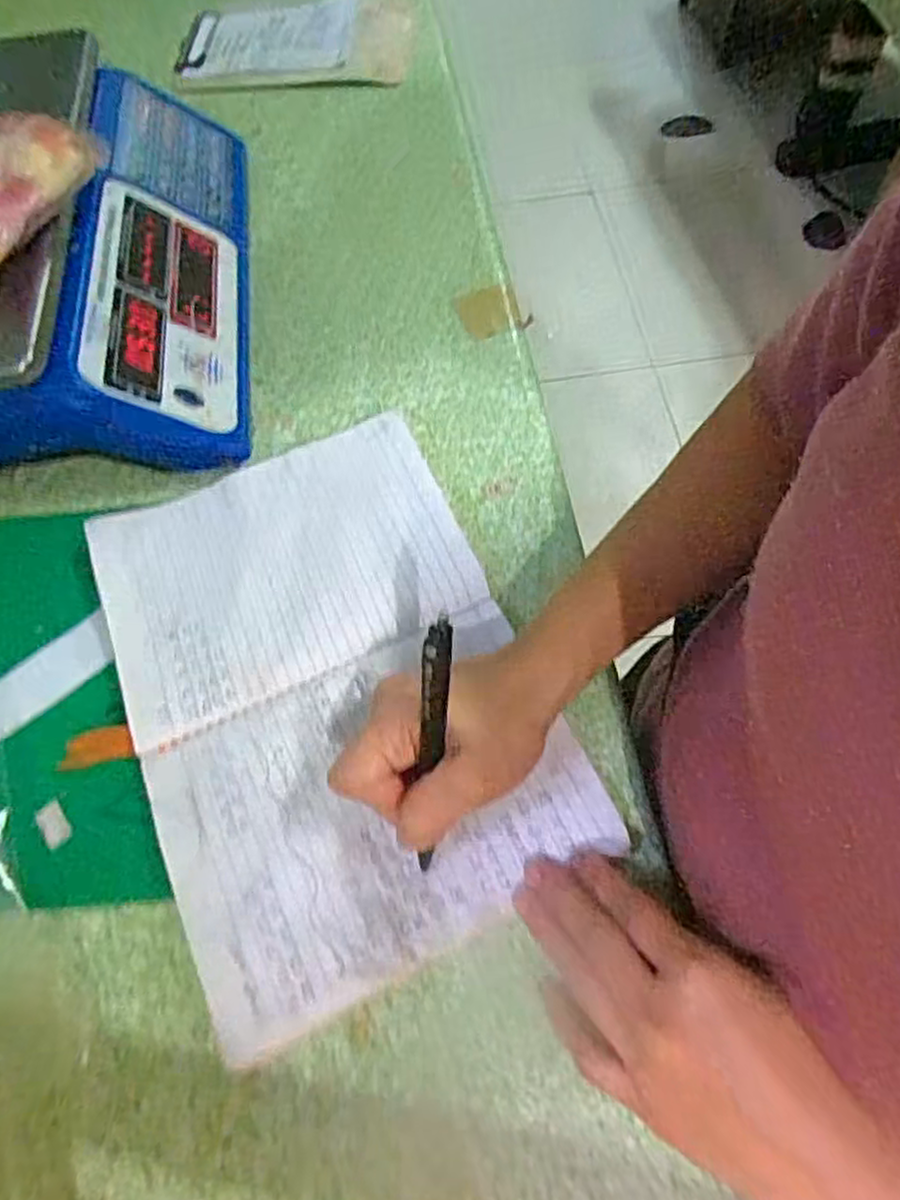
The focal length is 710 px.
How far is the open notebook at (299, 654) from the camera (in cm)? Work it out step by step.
Endpoints: (105, 515), (370, 998)
Physical span ≈ 29.0 cm
Apparent span = √((370 − 105)² + (998 − 515)²) = 551 px
Distance from the camera = focal length × physical span / apparent span = 710 × 29.0 / 551 = 37.4 cm
